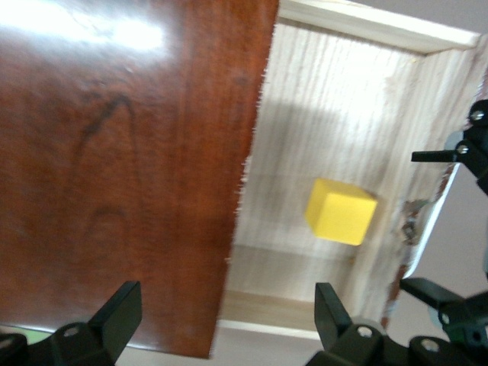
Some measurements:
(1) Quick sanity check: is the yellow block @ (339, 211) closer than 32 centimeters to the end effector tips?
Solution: Yes
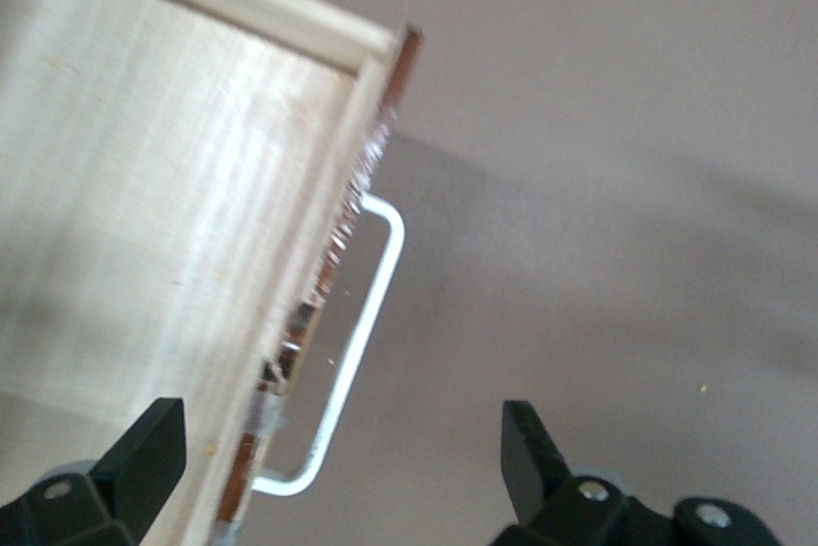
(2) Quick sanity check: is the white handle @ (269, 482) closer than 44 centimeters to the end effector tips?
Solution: Yes
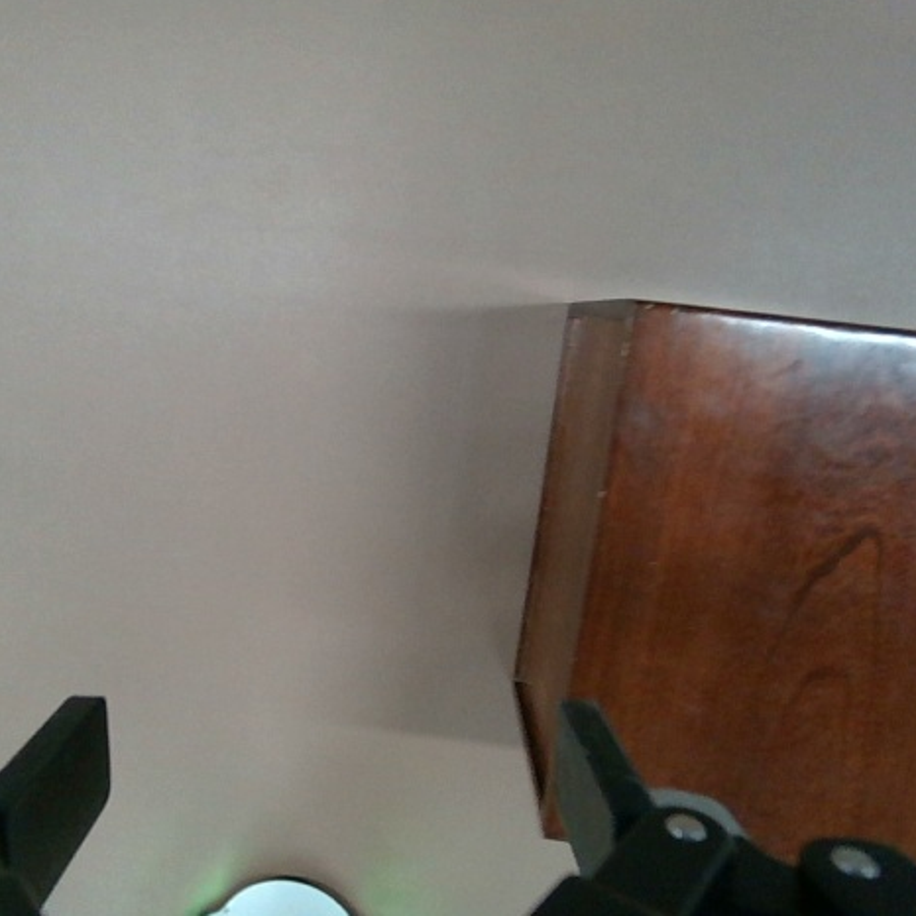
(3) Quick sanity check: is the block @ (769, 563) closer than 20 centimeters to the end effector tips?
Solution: No
